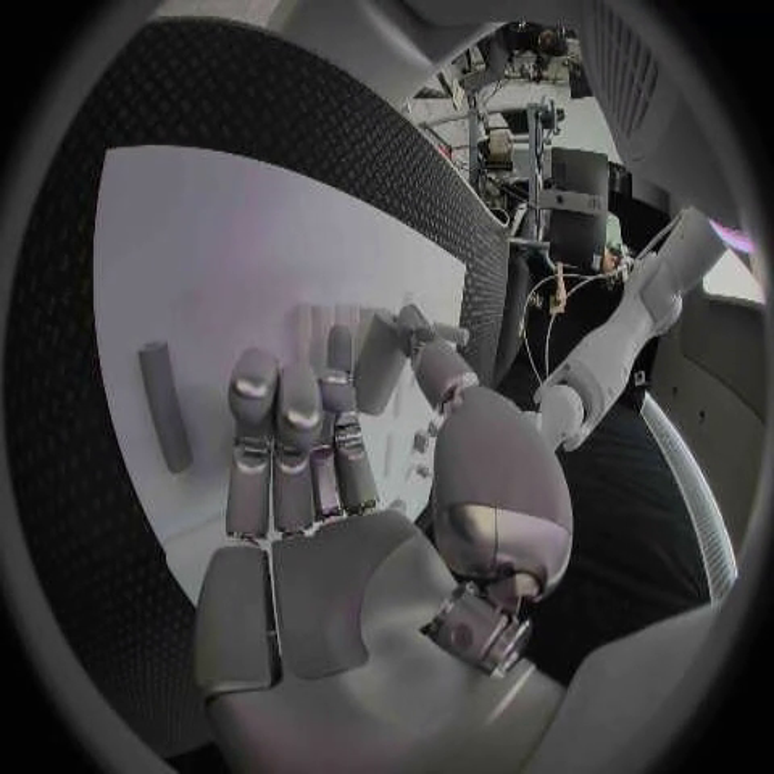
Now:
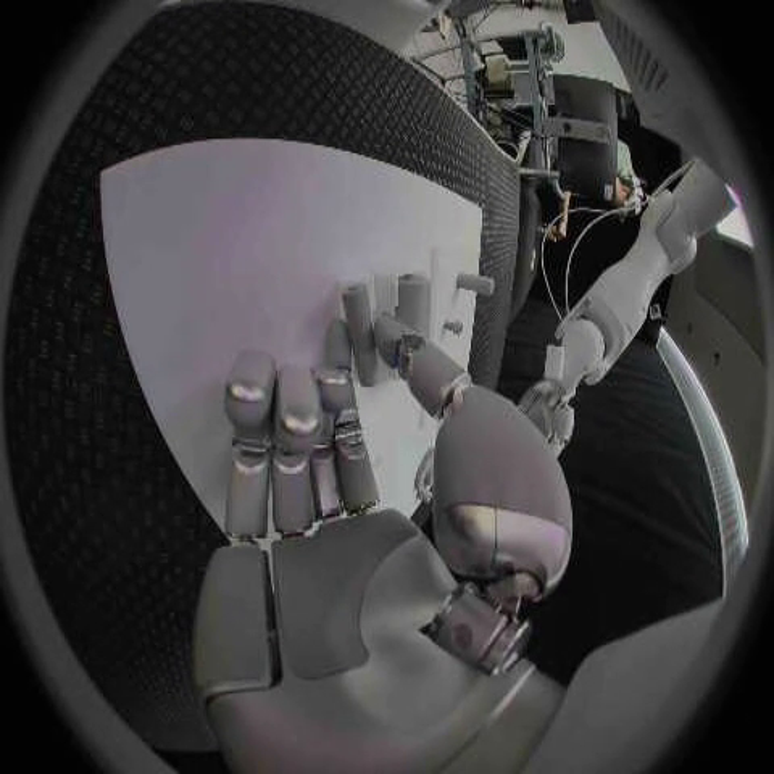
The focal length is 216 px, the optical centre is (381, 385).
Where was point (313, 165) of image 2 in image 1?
[304, 193]
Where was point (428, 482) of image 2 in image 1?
hidden
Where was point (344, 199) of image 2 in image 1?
[329, 230]
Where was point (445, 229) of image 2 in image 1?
[428, 279]
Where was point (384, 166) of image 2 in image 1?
[371, 209]
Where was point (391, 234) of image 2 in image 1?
[371, 272]
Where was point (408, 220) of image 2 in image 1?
[390, 262]
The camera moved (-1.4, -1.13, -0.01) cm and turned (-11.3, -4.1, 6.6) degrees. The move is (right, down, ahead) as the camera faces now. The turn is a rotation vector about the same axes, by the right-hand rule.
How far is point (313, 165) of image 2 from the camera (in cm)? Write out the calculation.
Same point in image 1: (304, 193)
Lens distortion: too large to triangulate
Depth ≈ 8.9 cm
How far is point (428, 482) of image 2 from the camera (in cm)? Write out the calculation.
Same point in image 1: hidden, so can't triangulate
Depth ≈ 32.6 cm
